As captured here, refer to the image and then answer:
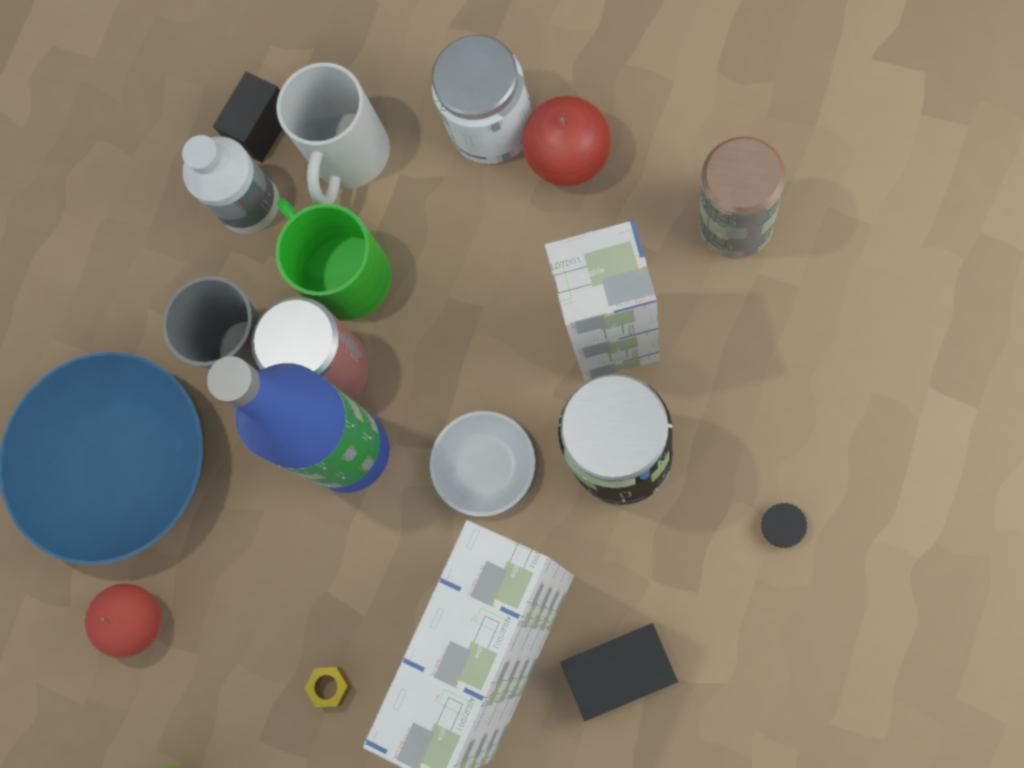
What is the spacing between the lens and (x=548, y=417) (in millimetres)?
1073

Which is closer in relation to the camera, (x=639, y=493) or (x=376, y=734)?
(x=376, y=734)

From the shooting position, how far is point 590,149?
1055 mm

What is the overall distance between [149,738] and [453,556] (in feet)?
1.32

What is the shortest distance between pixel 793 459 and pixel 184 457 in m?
0.54

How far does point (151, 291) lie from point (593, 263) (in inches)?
18.64

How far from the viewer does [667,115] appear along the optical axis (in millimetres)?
1118

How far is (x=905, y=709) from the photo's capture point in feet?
3.23

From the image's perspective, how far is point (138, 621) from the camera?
1.03 m

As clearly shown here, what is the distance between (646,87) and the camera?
44.35 inches

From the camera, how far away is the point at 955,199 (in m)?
1.07

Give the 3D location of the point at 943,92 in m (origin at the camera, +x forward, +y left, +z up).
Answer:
(1.088, -0.386, 0.261)

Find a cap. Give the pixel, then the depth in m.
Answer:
[784,525], 1.015 m

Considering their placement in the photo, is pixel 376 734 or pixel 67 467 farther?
pixel 67 467

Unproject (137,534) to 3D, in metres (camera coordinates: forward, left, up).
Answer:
(1.079, 0.333, -0.134)

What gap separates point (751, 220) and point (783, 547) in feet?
0.90

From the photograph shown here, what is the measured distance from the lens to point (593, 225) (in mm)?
1105
